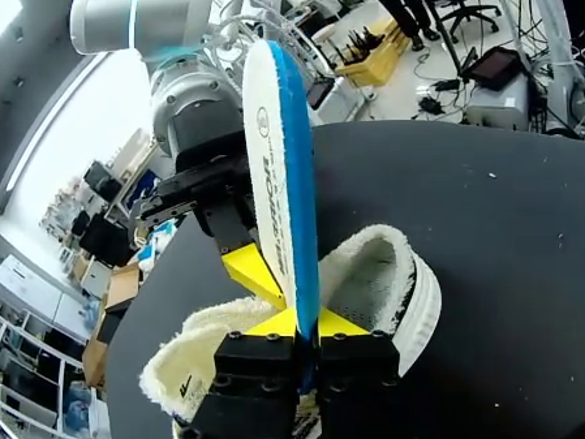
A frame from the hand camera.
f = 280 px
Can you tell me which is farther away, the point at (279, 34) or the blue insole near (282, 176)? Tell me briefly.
The farther one is the point at (279, 34).
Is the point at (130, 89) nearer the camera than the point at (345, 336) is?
No.
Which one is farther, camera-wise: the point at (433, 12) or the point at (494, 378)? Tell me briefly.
I think the point at (433, 12).
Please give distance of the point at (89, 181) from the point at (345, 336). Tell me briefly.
Somewhere around 180.6 inches.
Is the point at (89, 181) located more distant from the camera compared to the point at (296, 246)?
Yes.
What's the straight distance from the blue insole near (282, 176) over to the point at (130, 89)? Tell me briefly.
Somewhere around 190.7 inches.
